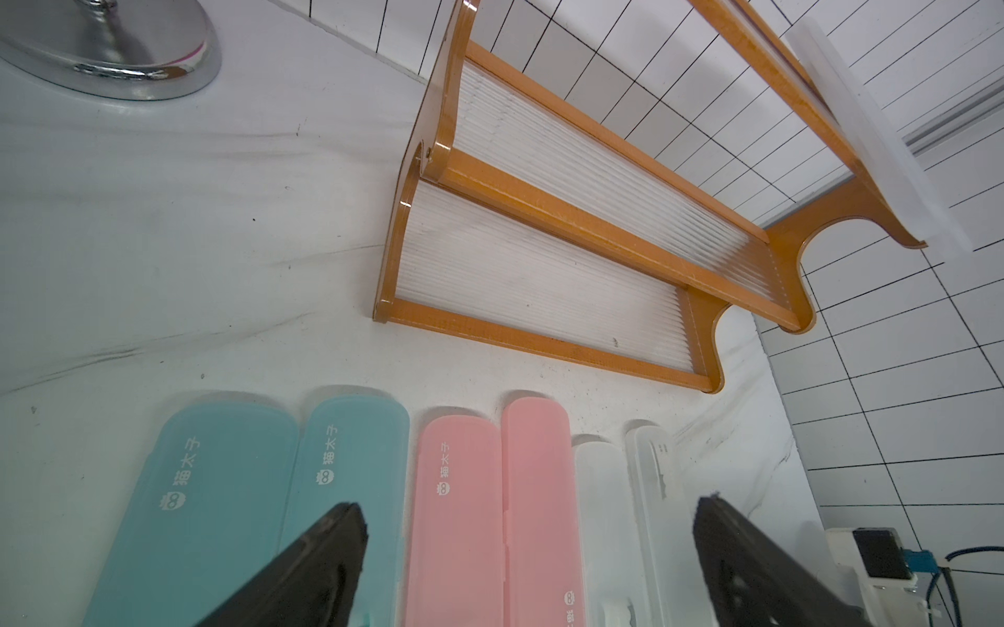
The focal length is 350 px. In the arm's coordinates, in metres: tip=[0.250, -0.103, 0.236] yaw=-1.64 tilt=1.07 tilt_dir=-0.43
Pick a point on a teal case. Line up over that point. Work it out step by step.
Teal case: pixel (353, 447)
Where the gripper would land: (353, 516)
Offset right in the image ≈ -0.012 m
Offset up in the image ≈ 0.042 m
Image right, in the arm's axes = (cos(yaw), sin(yaw)) = (cos(-1.64), sin(-1.64)) = (-0.069, -0.998)
Image up, in the arm's axes = (-sin(yaw), cos(yaw)) = (0.998, -0.069)
Move = offset right · image right + offset up · image up = -0.012 · (-0.069, -0.998) + 0.042 · (0.998, -0.069) = (0.043, 0.009) m
New position = tip + move = (0.250, -0.103) + (0.043, 0.009) = (0.293, -0.094) m
Length of the move = √(0.043² + 0.009²) = 0.044 m
Lined up before moving (within 0.02 m)? 0.044 ≥ 0.02, so no
